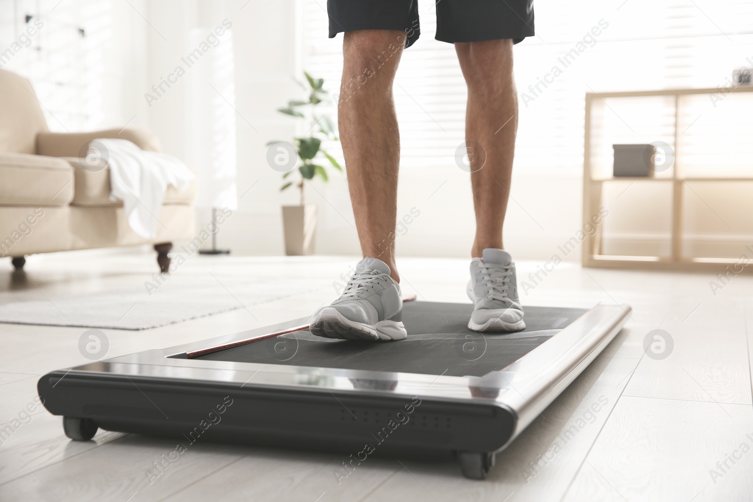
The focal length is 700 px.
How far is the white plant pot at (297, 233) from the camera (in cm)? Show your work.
Endpoints: (299, 205), (299, 255)
Real size ≈ 32.3 cm
Size in the image = 255 - 205 = 50 px
Distance from the camera = focal length * real size / size in the image = 700 * 32.3 / 50 = 452.2 cm
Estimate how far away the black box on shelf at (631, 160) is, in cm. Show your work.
Endpoints: (613, 162), (653, 162)
Real size ≈ 20.4 cm
Size in the image = 653 - 613 = 40 px
Distance from the camera = focal length * real size / size in the image = 700 * 20.4 / 40 = 357.0 cm
